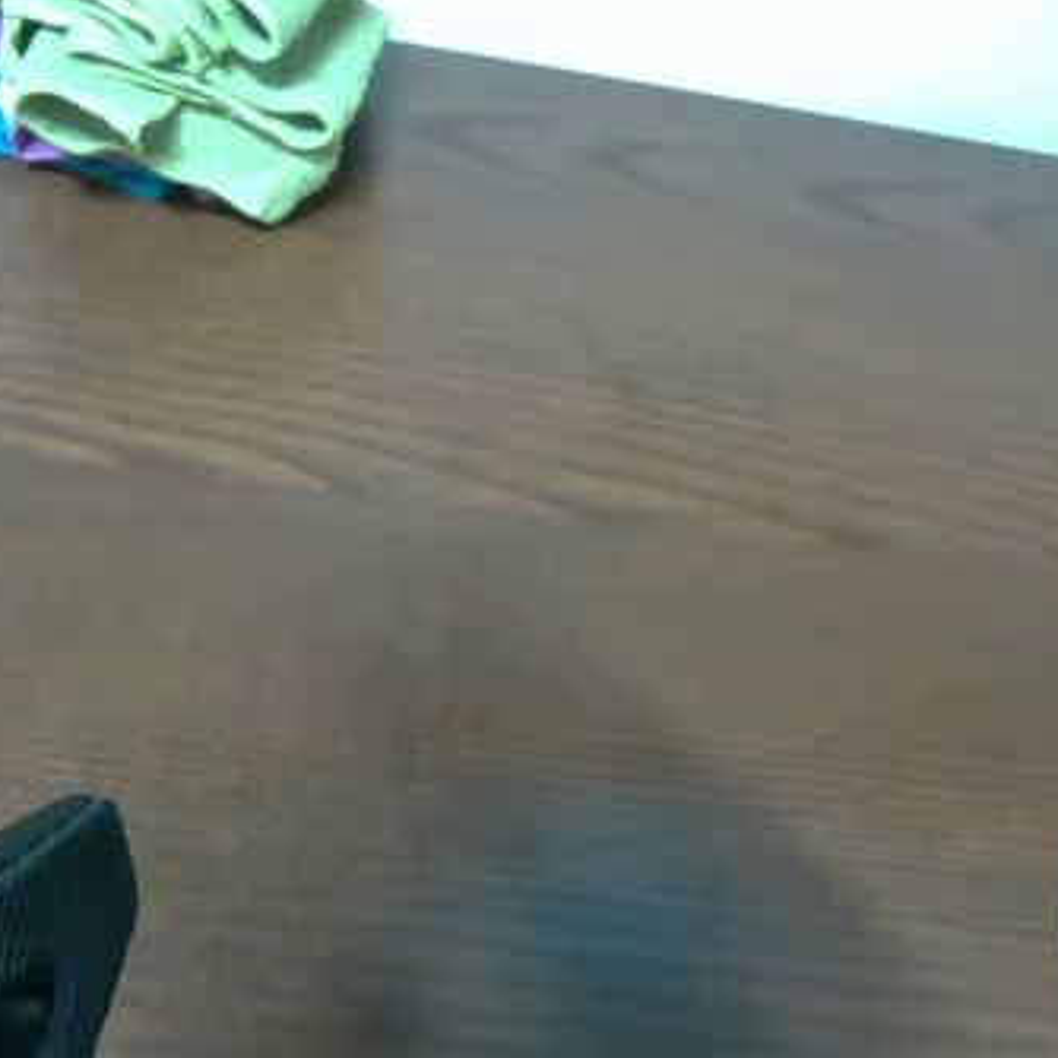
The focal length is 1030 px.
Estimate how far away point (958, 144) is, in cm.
60.3
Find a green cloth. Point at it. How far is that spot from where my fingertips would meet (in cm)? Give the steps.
Where the fingertips would meet: at (583, 853), depth ≈ 9.5 cm
Green cloth: at (194, 39), depth ≈ 36.2 cm
Ahead = object depth − fingertip depth = 36.2 − 9.5 = 26.7 cm
Right of the fingertips ≈ -14.1 cm
Down from the fingertips ≈ -19.3 cm
Straight-line distance = √(ahead² + right² + down²) = √(26.7² + (-14.1)² + (-19.3)²) = 35.8 cm
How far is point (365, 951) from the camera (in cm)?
22.0
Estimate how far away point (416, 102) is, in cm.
51.5
